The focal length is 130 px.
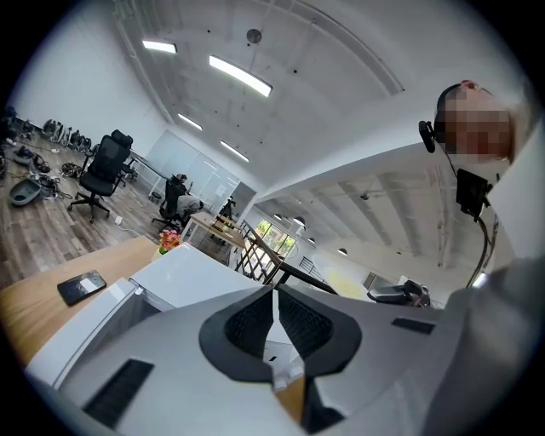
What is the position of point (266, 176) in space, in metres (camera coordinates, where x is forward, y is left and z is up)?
(5.628, 0.367, 1.964)

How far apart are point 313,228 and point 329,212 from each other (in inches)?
56.20

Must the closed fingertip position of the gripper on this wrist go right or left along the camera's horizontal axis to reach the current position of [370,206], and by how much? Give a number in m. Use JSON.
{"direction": "right", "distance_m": 3.004}

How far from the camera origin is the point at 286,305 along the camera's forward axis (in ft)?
0.304

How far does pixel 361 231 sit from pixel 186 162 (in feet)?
25.303

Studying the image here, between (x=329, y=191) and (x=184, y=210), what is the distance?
4184 millimetres

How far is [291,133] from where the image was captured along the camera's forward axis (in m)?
3.020

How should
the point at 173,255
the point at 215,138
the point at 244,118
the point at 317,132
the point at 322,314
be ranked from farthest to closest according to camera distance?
the point at 215,138 → the point at 244,118 → the point at 317,132 → the point at 173,255 → the point at 322,314

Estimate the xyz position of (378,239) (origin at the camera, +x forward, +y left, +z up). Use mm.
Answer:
(4564, -4426, -836)

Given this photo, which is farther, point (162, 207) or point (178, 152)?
point (178, 152)

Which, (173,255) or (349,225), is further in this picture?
(349,225)

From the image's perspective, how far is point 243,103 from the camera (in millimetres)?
2773

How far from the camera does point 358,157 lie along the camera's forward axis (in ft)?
3.237

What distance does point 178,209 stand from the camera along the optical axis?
204.6 centimetres

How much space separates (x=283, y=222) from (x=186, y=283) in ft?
19.925

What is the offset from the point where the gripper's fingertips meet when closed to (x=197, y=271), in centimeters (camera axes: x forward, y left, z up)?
(18.6, 20.8, -8.1)

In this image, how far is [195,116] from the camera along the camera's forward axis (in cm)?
392.9

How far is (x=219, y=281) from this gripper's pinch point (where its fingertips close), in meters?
0.285

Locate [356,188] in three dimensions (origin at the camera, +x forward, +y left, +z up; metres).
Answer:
(3.277, -2.356, 0.906)

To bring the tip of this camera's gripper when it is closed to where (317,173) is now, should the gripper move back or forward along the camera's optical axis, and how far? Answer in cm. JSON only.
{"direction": "forward", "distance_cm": 151.9}

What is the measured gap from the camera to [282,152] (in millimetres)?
4024

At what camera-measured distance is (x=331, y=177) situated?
4.652 ft

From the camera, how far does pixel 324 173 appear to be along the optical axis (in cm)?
143.4

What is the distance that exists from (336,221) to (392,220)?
8.234ft

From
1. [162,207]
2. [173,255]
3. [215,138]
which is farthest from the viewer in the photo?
[215,138]

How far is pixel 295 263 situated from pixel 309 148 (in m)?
4.902

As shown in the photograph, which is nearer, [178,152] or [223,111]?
[223,111]
